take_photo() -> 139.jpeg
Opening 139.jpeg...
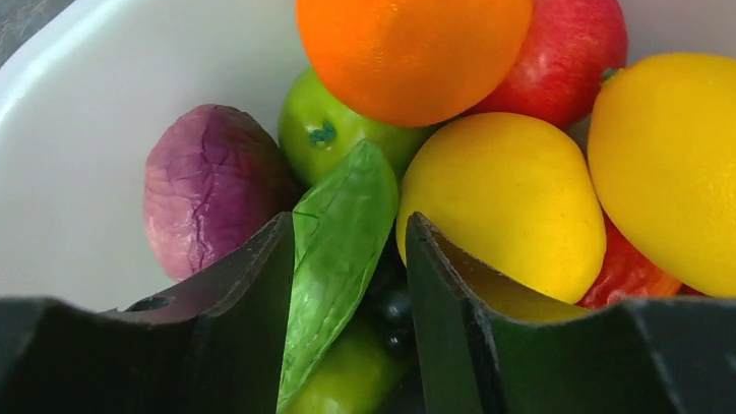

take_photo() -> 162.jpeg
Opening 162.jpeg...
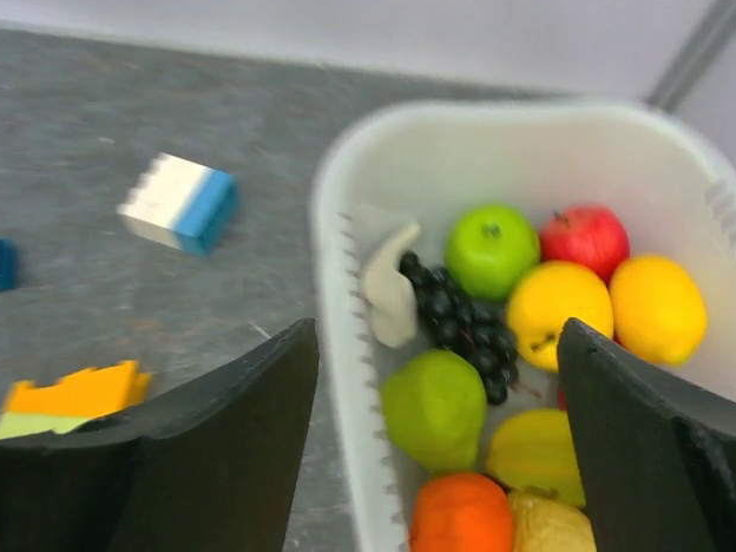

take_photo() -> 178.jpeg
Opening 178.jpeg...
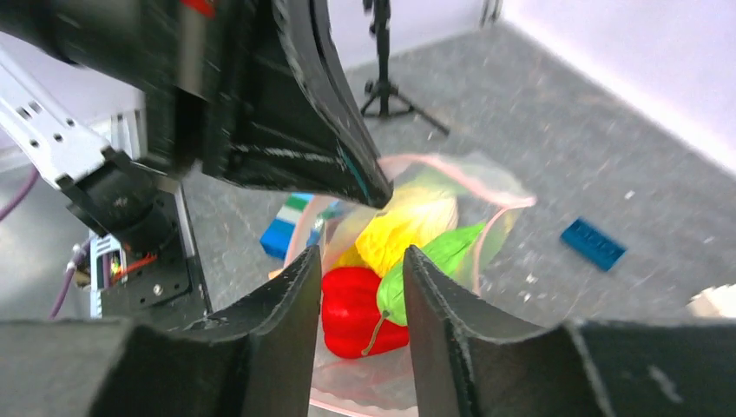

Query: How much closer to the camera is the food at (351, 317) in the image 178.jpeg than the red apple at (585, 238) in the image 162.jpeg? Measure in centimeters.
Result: 9.6 centimetres
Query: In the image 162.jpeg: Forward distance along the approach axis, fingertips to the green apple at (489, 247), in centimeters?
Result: 17.0 centimetres
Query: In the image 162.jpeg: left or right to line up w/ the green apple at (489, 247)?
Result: right
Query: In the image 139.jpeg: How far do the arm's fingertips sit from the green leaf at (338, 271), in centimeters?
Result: 1.8 centimetres
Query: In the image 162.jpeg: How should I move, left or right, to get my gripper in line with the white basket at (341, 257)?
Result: left
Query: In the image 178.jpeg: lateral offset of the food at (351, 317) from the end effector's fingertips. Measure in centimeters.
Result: left 1.0 centimetres
